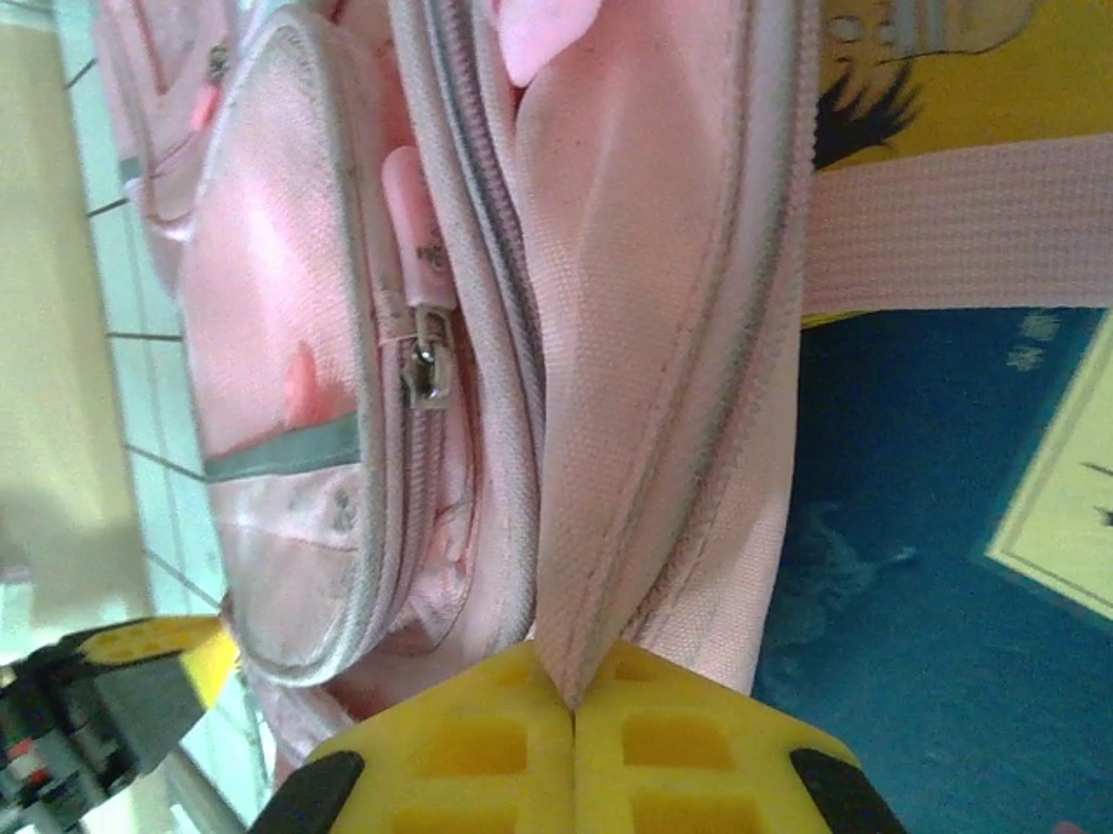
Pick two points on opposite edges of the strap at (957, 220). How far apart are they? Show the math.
True size: about 2.8 cm
Endpoints: (956, 150), (960, 307)
Size in the image = sqrt((960 - 956)^2 + (307 - 150)^2) = 157 px
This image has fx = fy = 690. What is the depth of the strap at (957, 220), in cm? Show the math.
Distance = focal length * true size / size in the image = 690 * 2.8 / 157 = 12.3 cm
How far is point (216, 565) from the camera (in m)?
0.503
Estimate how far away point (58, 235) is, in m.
0.615
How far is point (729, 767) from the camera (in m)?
0.063
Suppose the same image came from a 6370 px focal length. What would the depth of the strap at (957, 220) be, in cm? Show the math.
Distance = focal length * true size / size in the image = 6370 * 2.8 / 157 = 113.6 cm
